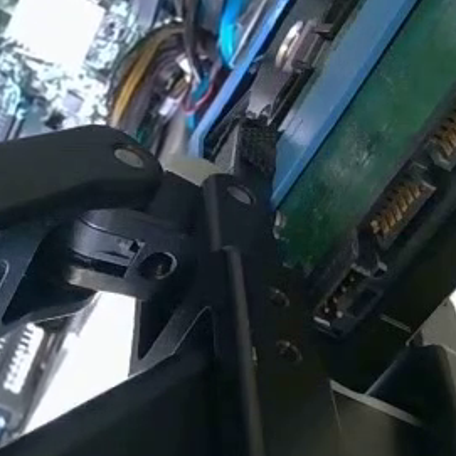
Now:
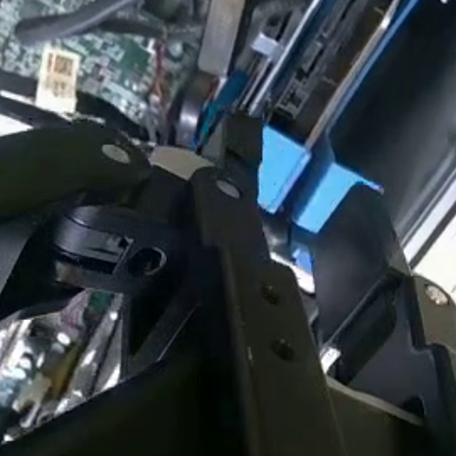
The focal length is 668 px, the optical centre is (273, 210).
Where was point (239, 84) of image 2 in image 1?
out of view
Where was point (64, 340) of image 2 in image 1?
hidden
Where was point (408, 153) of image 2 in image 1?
hidden
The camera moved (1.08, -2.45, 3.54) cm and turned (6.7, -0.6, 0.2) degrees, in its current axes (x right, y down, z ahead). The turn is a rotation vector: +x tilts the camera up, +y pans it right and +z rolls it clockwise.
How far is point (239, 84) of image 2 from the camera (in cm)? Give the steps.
Match in image 1: out of view, so can't triangulate
Depth by eye ≈ 27.7 cm
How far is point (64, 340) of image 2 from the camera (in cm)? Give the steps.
Match in image 1: hidden, so can't triangulate
Depth by eye ≈ 40.9 cm
